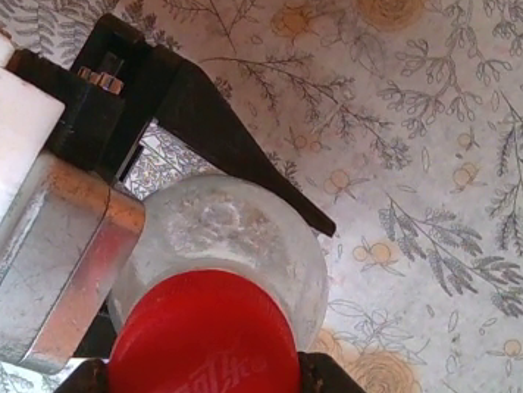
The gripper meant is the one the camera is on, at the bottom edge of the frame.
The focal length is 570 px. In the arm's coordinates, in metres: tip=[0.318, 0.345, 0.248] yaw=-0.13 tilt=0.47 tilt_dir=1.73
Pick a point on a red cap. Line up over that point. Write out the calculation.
Red cap: pixel (203, 374)
Where the gripper would land: (205, 384)
Offset right in the image ~ 0.000 m
Offset up in the image ~ 0.004 m
Image right, in the arm's axes = (cos(yaw), sin(yaw)) = (cos(-0.13), sin(-0.13)) = (0.992, -0.130)
Image up, in the arm's axes = (-sin(yaw), cos(yaw)) = (0.130, 0.992)
Move = offset right * image right + offset up * image up = 0.000 * (0.992, -0.130) + 0.004 * (0.130, 0.992) = (0.001, 0.004) m
Goal = tip + move = (0.318, 0.345) + (0.001, 0.004) = (0.319, 0.349) m
Distance to move = sqrt(0.001**2 + 0.004**2) = 0.004 m
Lined up already (within 0.02 m)? 0.004 < 0.02, so yes
